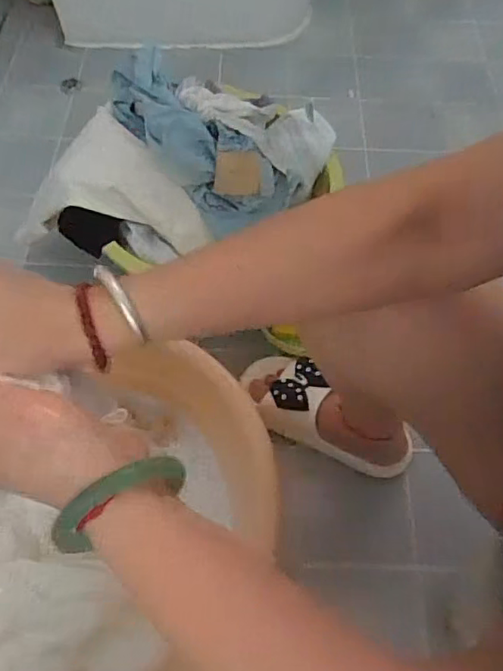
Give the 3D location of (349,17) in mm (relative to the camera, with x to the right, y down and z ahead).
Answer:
(258, -840, 1412)

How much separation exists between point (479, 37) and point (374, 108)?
1.360 feet

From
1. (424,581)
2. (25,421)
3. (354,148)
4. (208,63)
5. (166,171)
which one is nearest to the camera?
(25,421)

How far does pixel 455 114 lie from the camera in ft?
3.965

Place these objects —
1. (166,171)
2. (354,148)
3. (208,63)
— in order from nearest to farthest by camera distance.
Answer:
(166,171)
(354,148)
(208,63)

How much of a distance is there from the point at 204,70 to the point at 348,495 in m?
1.039

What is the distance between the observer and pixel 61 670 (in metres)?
0.554

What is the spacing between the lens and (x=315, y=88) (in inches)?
55.12

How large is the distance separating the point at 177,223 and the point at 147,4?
2.626ft

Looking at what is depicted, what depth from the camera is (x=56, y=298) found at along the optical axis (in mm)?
323

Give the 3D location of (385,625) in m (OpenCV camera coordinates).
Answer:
(0.156, 0.333, 0.675)

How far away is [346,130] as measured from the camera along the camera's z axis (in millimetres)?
1165

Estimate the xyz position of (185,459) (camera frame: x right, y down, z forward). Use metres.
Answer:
(-0.085, 0.157, 0.740)

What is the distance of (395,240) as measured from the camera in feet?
1.083

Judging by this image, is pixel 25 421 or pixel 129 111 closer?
pixel 25 421

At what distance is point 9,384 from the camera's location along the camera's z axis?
0.280 meters

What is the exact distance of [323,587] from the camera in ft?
2.355

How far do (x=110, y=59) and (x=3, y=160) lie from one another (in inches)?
13.98

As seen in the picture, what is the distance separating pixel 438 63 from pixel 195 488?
3.667 feet

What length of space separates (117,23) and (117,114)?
2.236 feet

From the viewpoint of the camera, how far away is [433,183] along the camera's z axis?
0.319 metres

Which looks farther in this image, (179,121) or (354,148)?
(354,148)

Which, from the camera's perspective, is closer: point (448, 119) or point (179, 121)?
point (179, 121)
